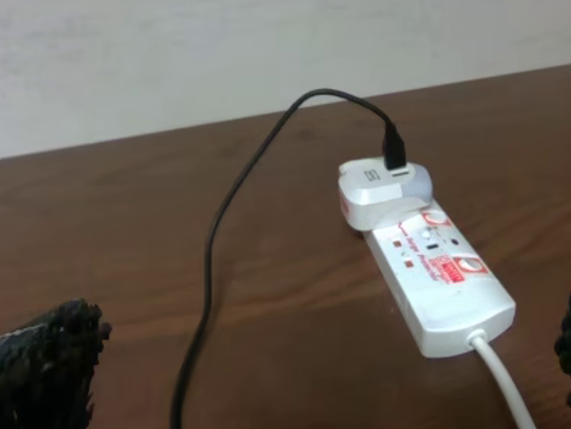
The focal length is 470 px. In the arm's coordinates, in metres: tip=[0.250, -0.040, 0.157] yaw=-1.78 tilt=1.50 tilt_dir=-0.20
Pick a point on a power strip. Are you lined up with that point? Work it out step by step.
Power strip: at (456, 303)
Spot straight below the gripper: below the picture
Error right in the picture ≈ 0.066 m
Error up in the picture ≈ 0.142 m
Picture right, in the arm's axes = (cos(yaw), sin(yaw)) = (cos(-1.78), sin(-1.78)) = (-0.208, -0.978)
Picture up, in the arm's axes = (-sin(yaw), cos(yaw)) = (0.978, -0.208)
Move = error right · picture right + error up · picture up = 0.066 · (-0.208, -0.978) + 0.142 · (0.978, -0.208) = (0.125, -0.094) m
New position = tip + move = (0.250, -0.040) + (0.125, -0.094) = (0.375, -0.134) m
Length of the move = √(0.125² + (-0.094)²) = 0.156 m
Lined up (within 0.02 m)? 0.156 ≥ 0.02, so no
